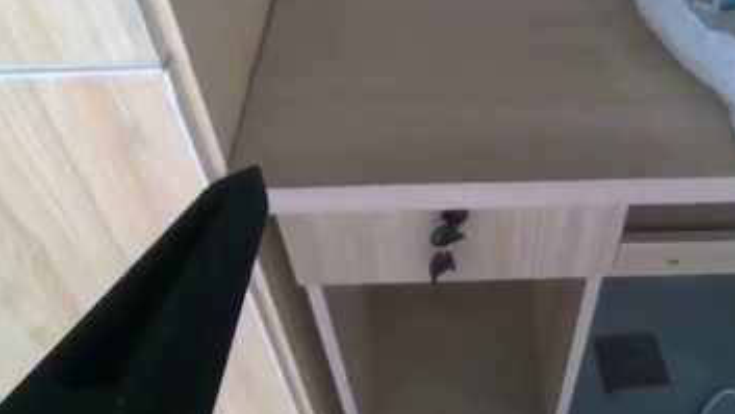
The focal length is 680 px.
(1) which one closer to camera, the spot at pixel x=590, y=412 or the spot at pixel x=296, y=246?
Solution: the spot at pixel x=296, y=246
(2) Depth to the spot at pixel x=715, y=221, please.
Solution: 23.0 in
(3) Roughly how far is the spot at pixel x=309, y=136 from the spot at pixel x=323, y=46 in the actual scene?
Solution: 4.6 in
